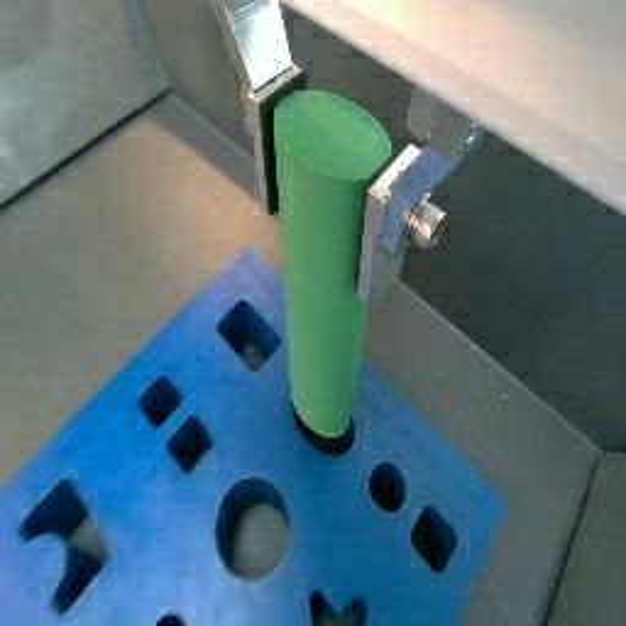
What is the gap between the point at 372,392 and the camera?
259mm

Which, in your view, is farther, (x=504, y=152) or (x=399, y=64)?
(x=504, y=152)

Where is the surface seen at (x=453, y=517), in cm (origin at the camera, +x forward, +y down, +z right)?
(22.6, 9.1, 8.8)

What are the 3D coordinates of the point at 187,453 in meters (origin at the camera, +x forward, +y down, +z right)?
(0.266, 0.074, -0.083)

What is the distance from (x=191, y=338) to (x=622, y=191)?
254 mm

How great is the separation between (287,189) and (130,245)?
306mm

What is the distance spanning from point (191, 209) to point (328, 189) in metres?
0.32

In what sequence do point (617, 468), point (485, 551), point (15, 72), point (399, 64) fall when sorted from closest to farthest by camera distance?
point (399, 64) → point (485, 551) → point (617, 468) → point (15, 72)

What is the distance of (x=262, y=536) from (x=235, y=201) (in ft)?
0.84

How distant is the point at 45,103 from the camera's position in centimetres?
41.4

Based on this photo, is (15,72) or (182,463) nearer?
(182,463)

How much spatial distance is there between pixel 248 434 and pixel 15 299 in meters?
0.26

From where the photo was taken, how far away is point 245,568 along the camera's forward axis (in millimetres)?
255

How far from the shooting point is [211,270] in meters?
0.36

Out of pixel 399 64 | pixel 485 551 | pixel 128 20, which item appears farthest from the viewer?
pixel 128 20

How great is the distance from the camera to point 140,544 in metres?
0.22

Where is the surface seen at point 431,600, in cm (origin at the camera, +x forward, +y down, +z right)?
(20.7, 11.8, 6.9)

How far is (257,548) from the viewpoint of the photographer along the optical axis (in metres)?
0.26

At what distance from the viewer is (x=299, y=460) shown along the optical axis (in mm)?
239

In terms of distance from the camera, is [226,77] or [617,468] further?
[226,77]

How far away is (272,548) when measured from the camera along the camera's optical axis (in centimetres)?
25.9

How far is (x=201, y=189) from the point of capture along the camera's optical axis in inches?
16.29

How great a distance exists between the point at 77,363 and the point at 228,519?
17.4cm
